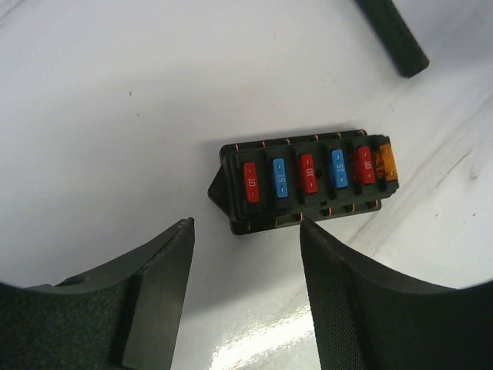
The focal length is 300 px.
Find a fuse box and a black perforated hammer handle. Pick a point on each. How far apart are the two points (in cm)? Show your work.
Fuse box: pixel (274, 183), depth: about 16.0 cm
Black perforated hammer handle: pixel (382, 15), depth: about 19.3 cm
Gap in the image plane: about 13.1 cm
Depth gap = 19.3 - 16.0 = 3.3 cm
Distance = sqrt(gap in the image plane^2 + depth gap^2) = sqrt(13.1^2 + 3.3^2) = 13.5 cm
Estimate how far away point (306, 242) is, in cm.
13.1
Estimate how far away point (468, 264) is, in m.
0.201
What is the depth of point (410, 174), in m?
0.199
